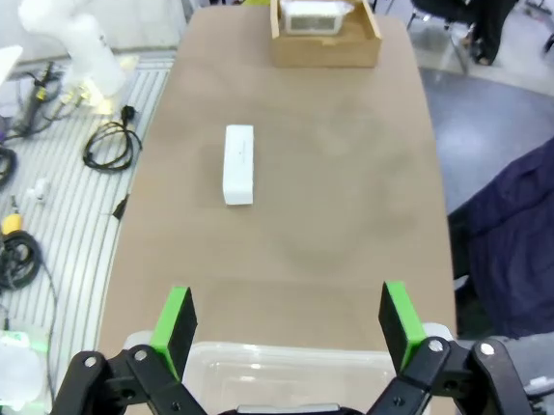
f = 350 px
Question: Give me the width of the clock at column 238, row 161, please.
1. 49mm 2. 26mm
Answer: 1. 49mm

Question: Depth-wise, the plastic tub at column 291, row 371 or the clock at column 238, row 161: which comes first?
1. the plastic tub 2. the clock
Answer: 1. the plastic tub

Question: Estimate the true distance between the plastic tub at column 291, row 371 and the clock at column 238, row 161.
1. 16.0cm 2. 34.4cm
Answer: 2. 34.4cm

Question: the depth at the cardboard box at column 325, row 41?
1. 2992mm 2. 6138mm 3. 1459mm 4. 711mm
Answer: 4. 711mm

